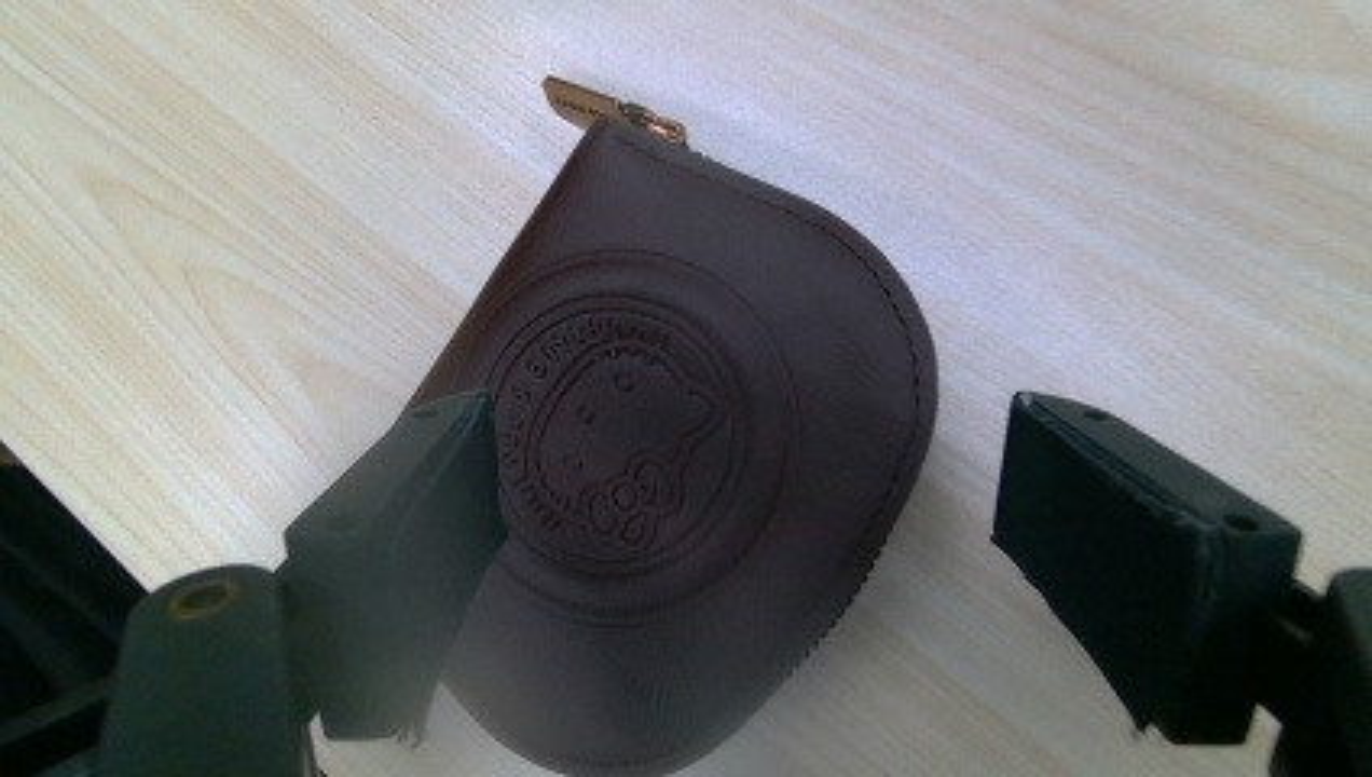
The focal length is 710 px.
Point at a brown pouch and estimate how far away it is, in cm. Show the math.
Location: (694, 341)
Endpoints: (485, 727), (818, 209)
Apparent span = √((818 − 485)² + (727 − 209)²) = 616 px
True span ≈ 10.9 cm
Depth = focal length × true span ÷ apparent span = 710 × 10.9 ÷ 616 = 12.6 cm
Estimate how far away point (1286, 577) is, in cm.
6.3
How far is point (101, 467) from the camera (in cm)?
18.0
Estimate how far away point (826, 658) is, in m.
0.141
